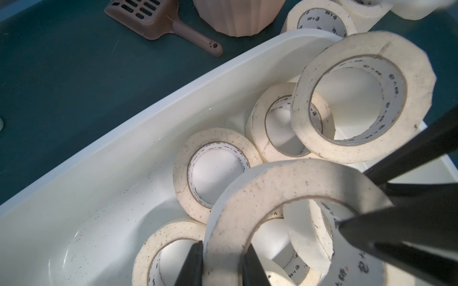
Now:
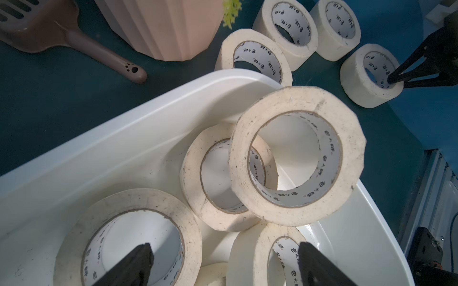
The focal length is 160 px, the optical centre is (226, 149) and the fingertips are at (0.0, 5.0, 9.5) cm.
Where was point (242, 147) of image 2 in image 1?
[305, 92]
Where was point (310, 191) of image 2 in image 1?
[368, 135]
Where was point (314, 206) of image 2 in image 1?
[371, 145]
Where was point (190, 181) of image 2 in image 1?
[257, 126]
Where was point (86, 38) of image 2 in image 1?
[184, 25]
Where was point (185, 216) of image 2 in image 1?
[252, 151]
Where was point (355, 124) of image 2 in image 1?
[424, 62]
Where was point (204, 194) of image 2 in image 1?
[267, 138]
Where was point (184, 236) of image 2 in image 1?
[251, 165]
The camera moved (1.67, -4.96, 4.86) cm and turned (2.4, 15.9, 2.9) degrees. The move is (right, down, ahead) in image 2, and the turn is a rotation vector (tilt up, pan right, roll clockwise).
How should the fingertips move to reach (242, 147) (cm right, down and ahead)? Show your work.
In image 1: (305, 92)
Lens distortion: small, but non-square pixels can throw off triangulation
Depth ≈ 13.9 cm
Right of the camera = (x - centre x) × depth / focal length = (242 - 226) × 13.9 / 160 = 1.4 cm
Down from the camera = (y - centre y) × depth / focal length = (147 - 149) × 13.9 / 160 = -0.2 cm
From the fingertips = (right, down, depth) - fingertips = (1.4, -0.2, 13.9) - (0.0, 5.0, 9.5) = (1.4, -5.2, 4.4) cm
Between the fingers? no
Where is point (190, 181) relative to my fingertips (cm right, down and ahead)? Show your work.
In image 1: (257, 126)
Lens distortion: small, but non-square pixels can throw off triangulation
Depth ≈ 16.3 cm
Right of the camera ≈ -3.7 cm
Down from the camera ≈ 3.0 cm
From the fingertips = (right, down, depth) - fingertips = (-3.7, 3.0, 16.3) - (0.0, 5.0, 9.5) = (-3.7, -2.0, 6.8) cm
Between the fingers? no
